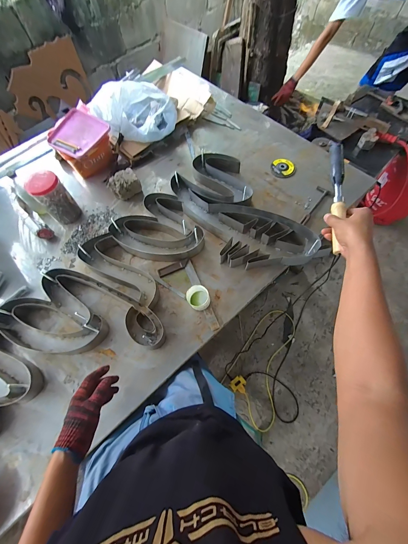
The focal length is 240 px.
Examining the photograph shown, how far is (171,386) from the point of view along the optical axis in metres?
0.667

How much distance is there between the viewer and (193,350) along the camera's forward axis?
695mm

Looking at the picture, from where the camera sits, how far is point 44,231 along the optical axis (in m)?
0.855

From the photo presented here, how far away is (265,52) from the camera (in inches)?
63.69

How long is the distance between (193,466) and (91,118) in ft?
3.612

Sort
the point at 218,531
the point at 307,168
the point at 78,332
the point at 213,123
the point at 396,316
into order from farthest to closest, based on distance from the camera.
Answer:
the point at 396,316 → the point at 213,123 → the point at 307,168 → the point at 78,332 → the point at 218,531

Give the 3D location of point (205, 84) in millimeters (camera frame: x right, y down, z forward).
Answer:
(7, -928, 1211)

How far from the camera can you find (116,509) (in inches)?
11.62

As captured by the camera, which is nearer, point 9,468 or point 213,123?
point 9,468

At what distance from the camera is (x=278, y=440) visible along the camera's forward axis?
1237mm

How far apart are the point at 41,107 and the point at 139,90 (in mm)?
1157

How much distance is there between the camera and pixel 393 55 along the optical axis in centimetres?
143.5

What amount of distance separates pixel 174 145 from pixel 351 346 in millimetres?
1022

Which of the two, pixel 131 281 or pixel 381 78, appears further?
pixel 381 78

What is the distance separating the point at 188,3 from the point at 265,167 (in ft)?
5.997

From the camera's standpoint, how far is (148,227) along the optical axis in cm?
87.1

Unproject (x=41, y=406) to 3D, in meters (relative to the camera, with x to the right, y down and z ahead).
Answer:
(-0.438, 0.364, 0.660)

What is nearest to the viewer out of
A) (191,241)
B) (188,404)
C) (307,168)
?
(188,404)

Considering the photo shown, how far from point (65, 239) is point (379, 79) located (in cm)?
203.1

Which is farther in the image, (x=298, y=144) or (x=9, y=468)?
(x=298, y=144)

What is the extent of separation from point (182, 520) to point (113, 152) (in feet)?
3.711

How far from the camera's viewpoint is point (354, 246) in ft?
1.483

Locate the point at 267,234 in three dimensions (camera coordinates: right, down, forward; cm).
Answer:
(20.7, -12.4, 80.1)
